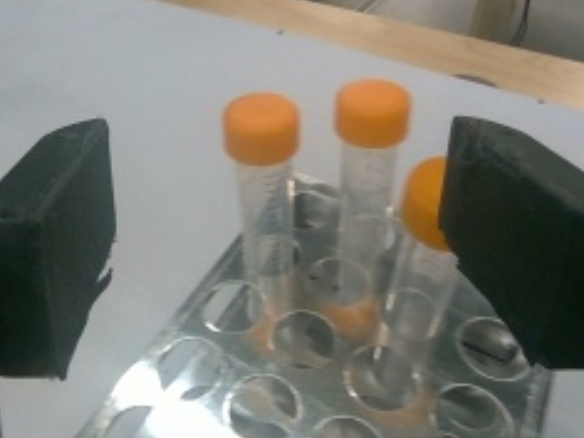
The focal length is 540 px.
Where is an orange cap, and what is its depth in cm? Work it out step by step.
Location: (261, 117)
Edge pixels: (226, 128), (298, 128)
Span in the image = 298 − 226 = 72 px
Physical span ≈ 1.9 cm
Distance from the camera = focal length × physical span ÷ span in the image = 540 × 1.9 ÷ 72 = 14.2 cm
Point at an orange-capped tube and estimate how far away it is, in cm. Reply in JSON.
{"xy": [372, 100], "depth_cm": 14.9}
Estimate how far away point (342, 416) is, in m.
0.14
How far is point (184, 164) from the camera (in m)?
0.33
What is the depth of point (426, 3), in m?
2.05
